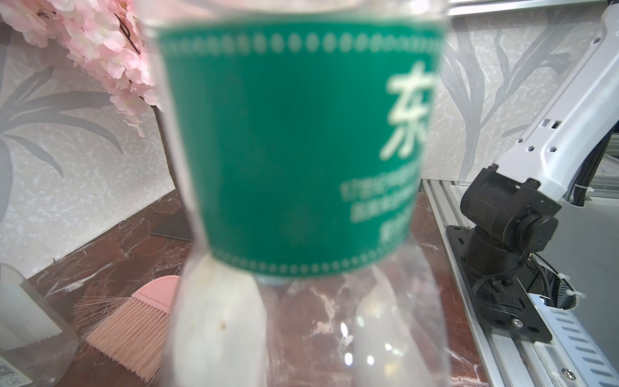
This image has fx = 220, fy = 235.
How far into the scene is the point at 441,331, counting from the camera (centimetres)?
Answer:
27.6cm
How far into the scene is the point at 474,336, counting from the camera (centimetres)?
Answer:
27.1cm
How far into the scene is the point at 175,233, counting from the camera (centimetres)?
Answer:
46.8cm
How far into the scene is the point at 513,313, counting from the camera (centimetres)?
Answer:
26.7cm
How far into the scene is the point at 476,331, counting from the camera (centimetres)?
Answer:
27.5cm
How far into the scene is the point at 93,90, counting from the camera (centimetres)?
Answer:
48.6cm
